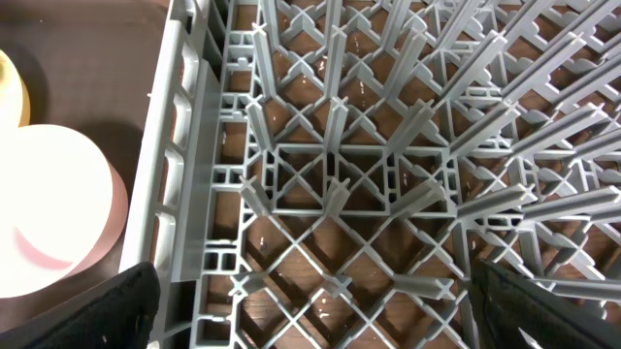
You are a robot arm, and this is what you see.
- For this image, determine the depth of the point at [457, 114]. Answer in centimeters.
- Roughly 28.1 cm from the viewpoint.
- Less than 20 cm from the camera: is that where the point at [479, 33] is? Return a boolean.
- false
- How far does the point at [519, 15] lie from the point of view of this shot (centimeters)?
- Around 26.0 cm.
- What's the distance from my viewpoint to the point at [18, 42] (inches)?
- It's roughly 12.2 in from the lens.
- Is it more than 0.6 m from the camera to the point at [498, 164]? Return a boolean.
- false
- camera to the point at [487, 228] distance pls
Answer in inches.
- About 9.7 in from the camera.
